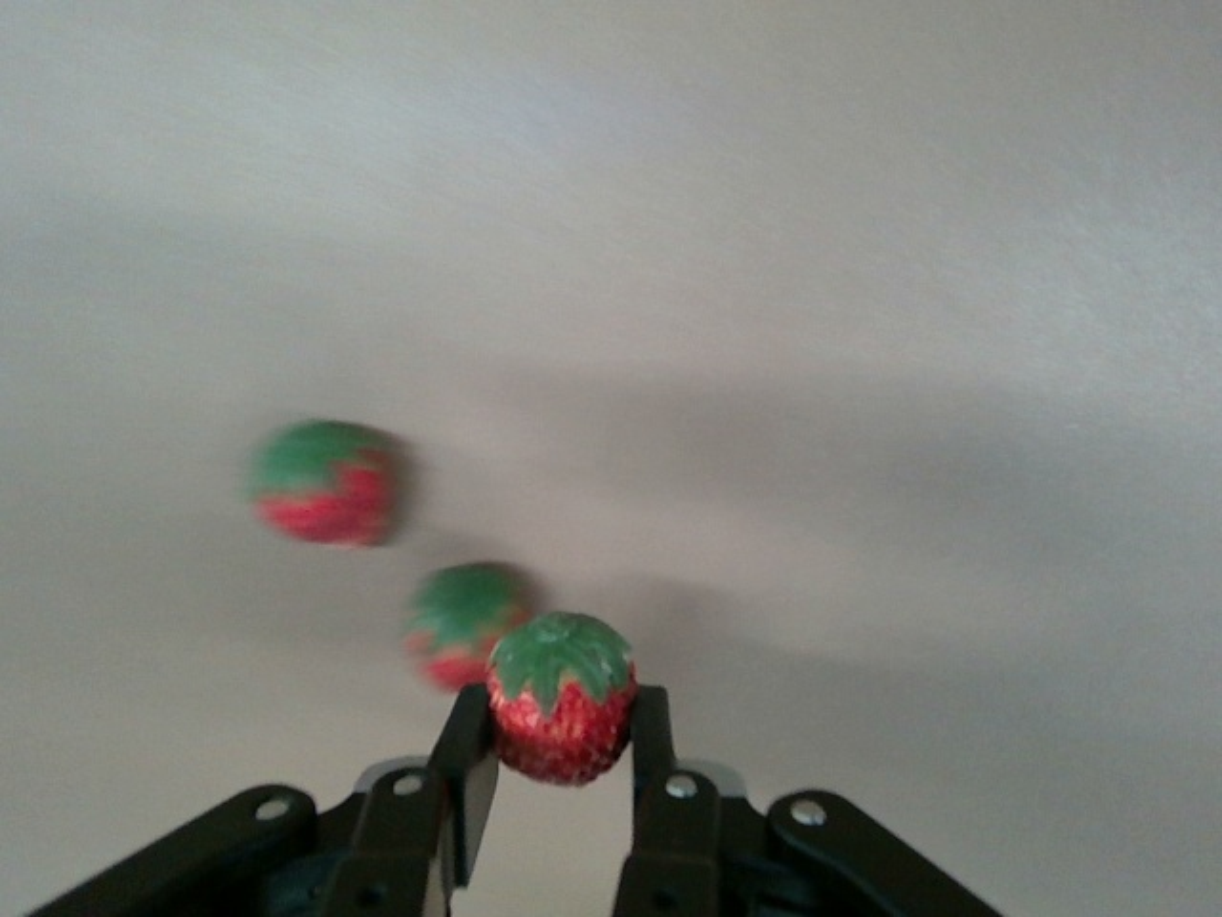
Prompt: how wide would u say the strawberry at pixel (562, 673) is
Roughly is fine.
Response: 3 cm

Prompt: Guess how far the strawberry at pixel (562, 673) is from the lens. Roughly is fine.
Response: 14 cm

